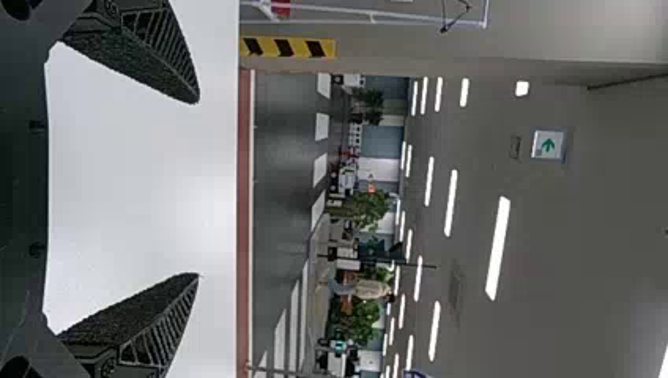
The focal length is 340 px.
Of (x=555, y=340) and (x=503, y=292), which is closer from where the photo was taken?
(x=555, y=340)

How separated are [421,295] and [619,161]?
19.719 ft

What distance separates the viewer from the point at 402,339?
8044mm

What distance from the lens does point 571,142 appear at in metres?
2.783

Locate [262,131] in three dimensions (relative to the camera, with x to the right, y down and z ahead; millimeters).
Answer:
(-824, -644, 3916)

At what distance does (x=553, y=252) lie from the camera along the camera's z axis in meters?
2.934

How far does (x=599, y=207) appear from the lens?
7.870 ft

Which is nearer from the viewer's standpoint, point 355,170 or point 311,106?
point 311,106

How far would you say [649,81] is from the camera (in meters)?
2.039

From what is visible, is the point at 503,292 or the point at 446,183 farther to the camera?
the point at 446,183

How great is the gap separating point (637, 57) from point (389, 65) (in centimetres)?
132.7

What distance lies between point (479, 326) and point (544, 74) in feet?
11.773

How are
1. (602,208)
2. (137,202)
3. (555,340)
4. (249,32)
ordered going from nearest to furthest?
(137,202), (249,32), (602,208), (555,340)

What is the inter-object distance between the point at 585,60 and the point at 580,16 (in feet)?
0.756

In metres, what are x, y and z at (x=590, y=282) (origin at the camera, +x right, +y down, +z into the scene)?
(1.851, 0.689, 2.443)

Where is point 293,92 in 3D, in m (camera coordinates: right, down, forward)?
(-0.595, -1.410, 5.033)

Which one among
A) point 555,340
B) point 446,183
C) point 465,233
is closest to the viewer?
point 555,340

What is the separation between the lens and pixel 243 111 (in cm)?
315.4

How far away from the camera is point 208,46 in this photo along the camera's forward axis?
690mm

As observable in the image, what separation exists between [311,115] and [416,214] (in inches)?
133.22

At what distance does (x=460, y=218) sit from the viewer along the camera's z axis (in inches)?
229.32

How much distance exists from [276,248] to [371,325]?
456.6 cm

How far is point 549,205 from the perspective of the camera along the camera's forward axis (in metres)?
3.060
